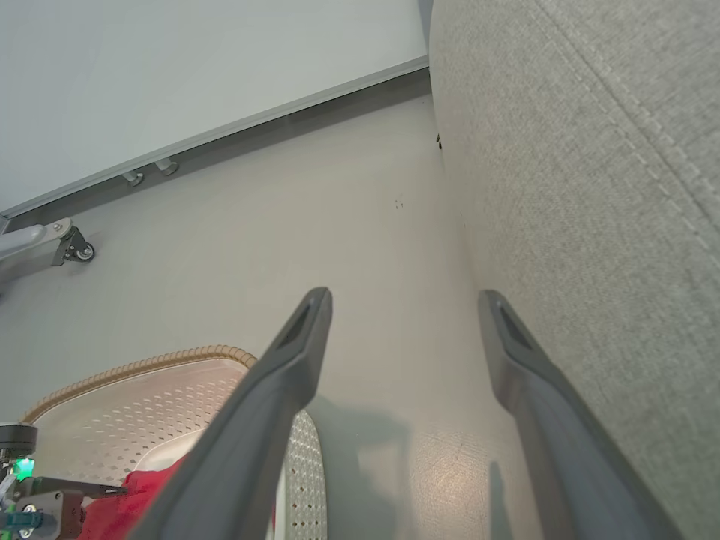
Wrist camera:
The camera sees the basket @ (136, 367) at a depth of 14.1 inches.
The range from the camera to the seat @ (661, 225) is 3.8 inches.
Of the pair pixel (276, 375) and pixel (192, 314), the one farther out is pixel (192, 314).
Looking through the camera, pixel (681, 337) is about 3.5 inches away.
